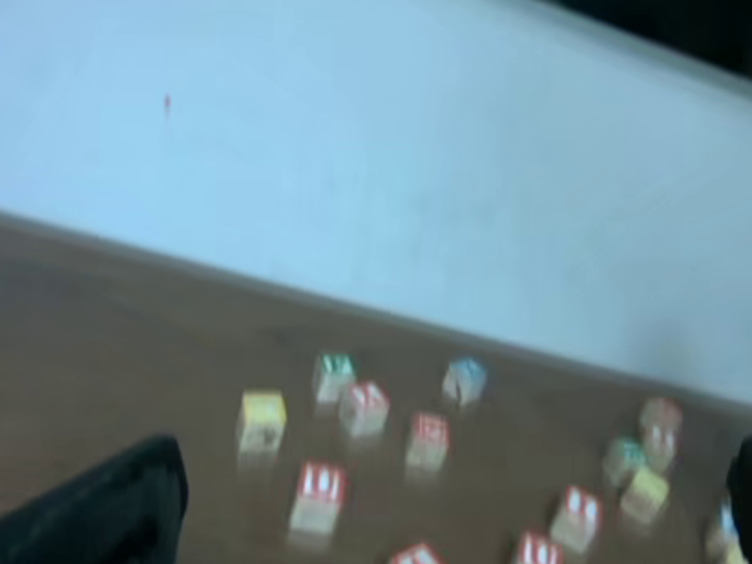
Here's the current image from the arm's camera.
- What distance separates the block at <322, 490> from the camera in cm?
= 40.4
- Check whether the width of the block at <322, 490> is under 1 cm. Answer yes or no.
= No
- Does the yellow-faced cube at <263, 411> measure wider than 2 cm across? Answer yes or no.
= Yes
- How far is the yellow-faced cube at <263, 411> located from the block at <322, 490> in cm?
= 8.5
